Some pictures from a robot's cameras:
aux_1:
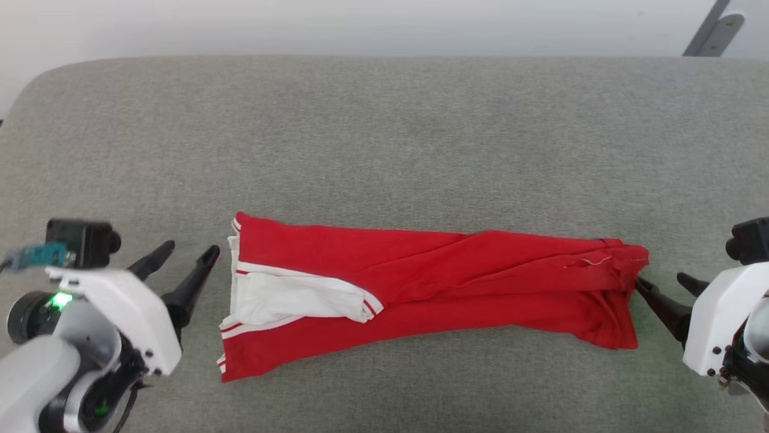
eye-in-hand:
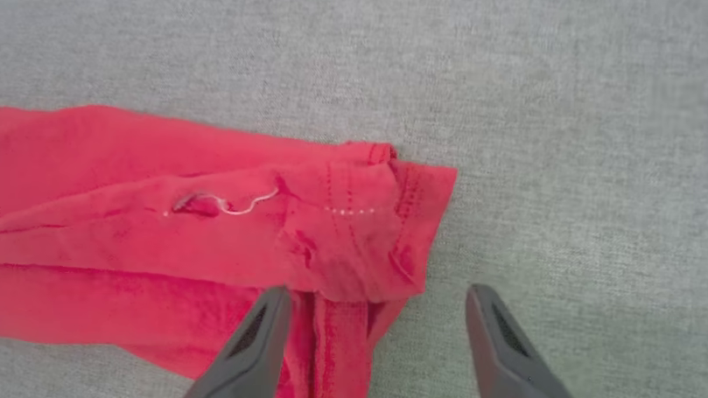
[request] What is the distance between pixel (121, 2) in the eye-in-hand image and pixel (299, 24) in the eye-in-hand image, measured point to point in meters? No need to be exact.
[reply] approximately 0.10 m
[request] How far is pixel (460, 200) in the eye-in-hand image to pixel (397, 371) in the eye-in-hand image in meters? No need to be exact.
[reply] approximately 0.07 m
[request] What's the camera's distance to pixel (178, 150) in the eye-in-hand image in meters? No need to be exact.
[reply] approximately 0.17 m
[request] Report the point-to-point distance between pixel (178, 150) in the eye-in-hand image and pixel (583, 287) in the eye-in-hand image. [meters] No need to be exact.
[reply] approximately 0.16 m
